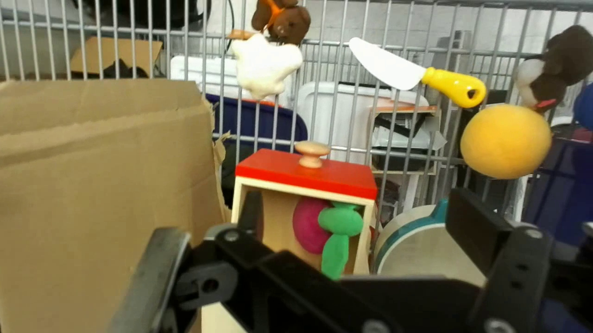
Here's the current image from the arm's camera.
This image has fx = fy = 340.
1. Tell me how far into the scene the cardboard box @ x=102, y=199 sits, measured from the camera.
240mm, roughly.
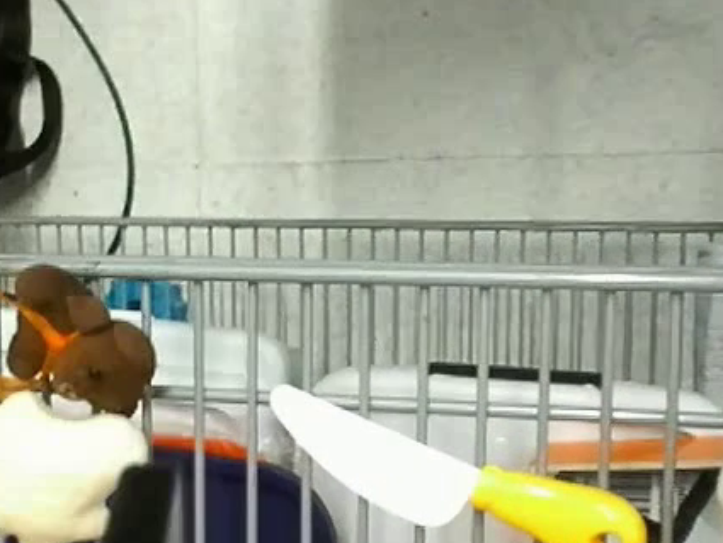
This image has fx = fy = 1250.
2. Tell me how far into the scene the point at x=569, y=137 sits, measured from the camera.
1117mm, roughly.
